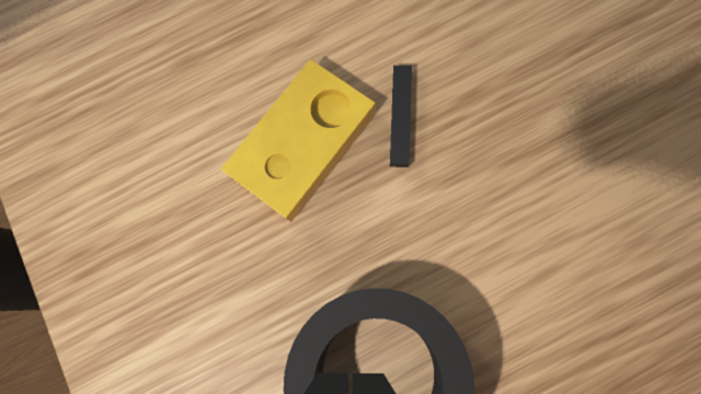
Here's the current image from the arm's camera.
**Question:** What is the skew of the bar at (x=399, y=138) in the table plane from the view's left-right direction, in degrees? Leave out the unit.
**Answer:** 87

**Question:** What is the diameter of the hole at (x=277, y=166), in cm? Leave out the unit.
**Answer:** 1.9

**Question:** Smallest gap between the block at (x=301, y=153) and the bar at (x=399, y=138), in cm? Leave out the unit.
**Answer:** 1.2

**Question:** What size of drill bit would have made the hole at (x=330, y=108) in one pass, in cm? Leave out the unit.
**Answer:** 3.0

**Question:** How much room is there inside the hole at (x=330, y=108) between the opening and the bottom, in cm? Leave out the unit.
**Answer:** 0.9

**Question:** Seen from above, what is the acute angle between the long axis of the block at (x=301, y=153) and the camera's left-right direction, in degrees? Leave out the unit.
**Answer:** 53

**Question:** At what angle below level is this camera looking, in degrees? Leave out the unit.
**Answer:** 77

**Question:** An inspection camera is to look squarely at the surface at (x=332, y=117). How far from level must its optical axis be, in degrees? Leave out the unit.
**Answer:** 90

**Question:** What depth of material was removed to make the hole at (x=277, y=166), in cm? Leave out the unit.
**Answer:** 0.3

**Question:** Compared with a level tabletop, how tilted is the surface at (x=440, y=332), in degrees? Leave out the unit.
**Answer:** 0

